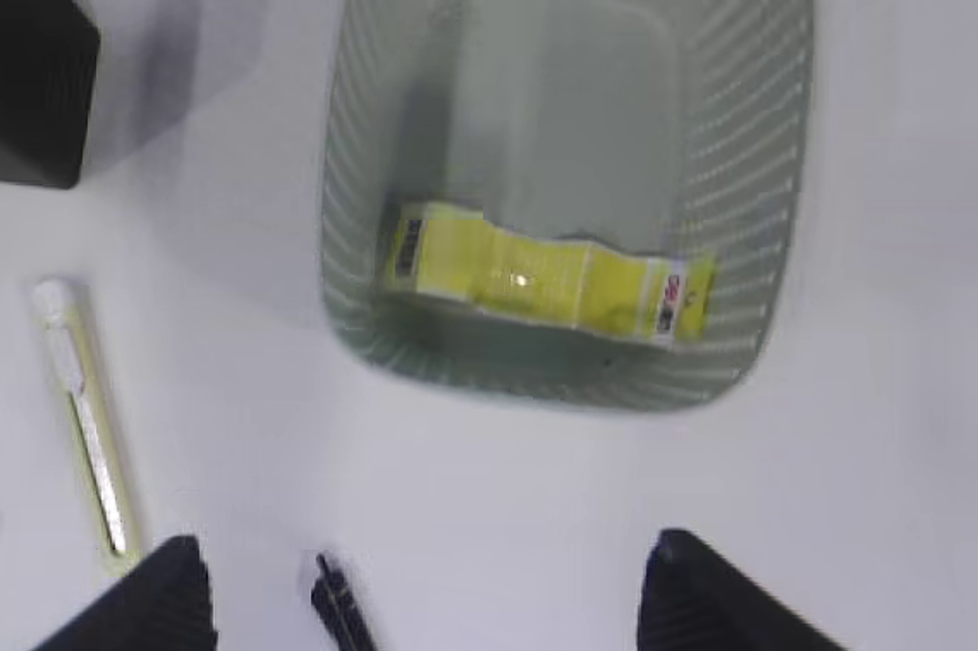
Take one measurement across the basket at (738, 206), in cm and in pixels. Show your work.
Physical span ~ 20.3 cm
Edges: (320, 206), (794, 206)
Span in pixels = 794 - 320 = 474 px
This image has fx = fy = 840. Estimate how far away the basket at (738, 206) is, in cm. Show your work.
Distance = focal length * physical span / span in pixels = 840 * 20.3 / 474 = 36.0 cm
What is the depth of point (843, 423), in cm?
36.1
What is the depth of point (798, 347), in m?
0.362
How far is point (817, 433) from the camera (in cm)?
36.1
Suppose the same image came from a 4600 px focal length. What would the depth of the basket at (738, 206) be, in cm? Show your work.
Distance = focal length * physical span / span in pixels = 4600 * 20.3 / 474 = 197.0 cm
